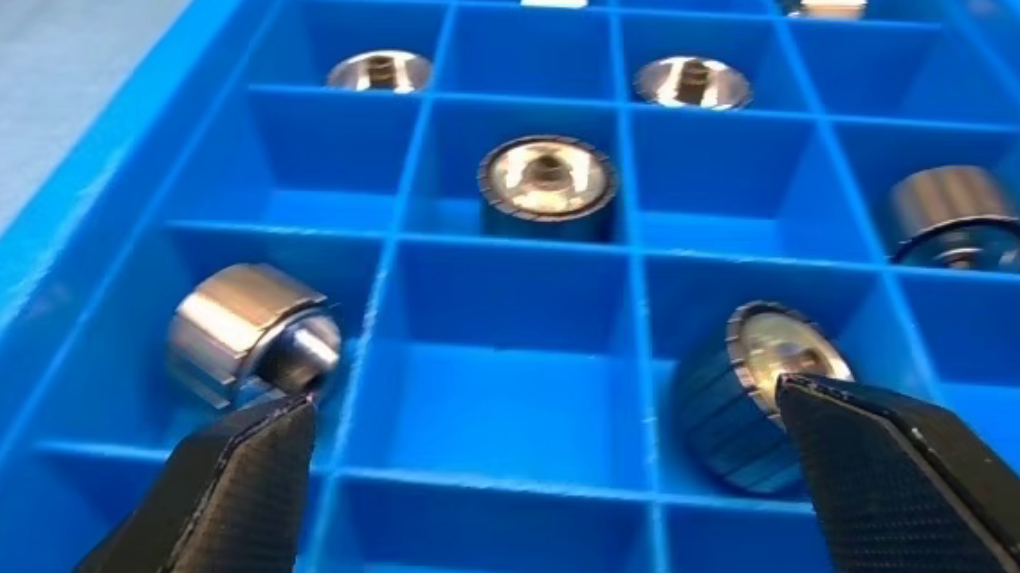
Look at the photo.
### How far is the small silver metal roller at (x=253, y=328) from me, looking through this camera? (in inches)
5.3 inches

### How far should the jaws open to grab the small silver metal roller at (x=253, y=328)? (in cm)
3.4 centimeters

